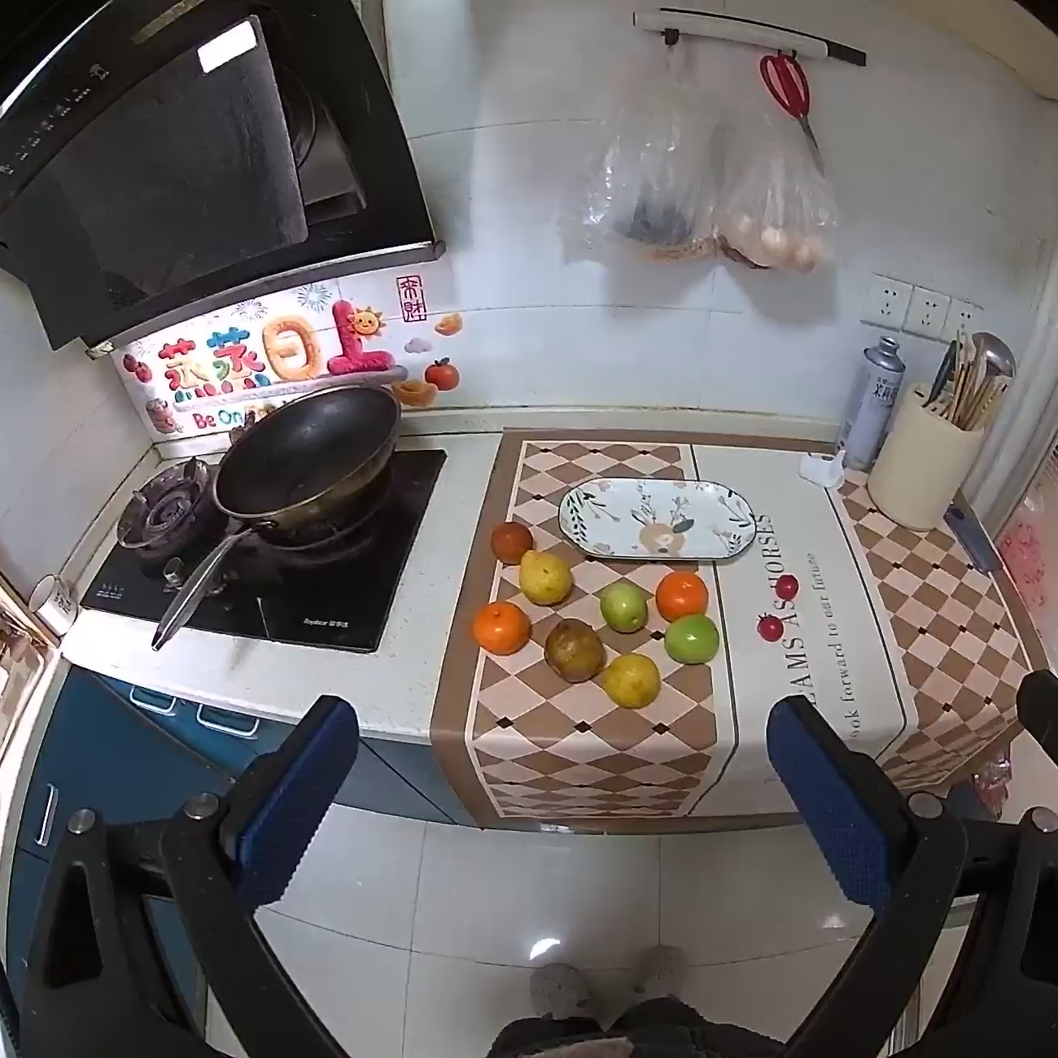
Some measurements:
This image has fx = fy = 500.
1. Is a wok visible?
Yes.
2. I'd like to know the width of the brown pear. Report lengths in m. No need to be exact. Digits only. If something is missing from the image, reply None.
0.07
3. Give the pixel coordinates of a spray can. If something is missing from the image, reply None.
[875, 404]
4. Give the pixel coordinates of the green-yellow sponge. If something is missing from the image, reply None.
None
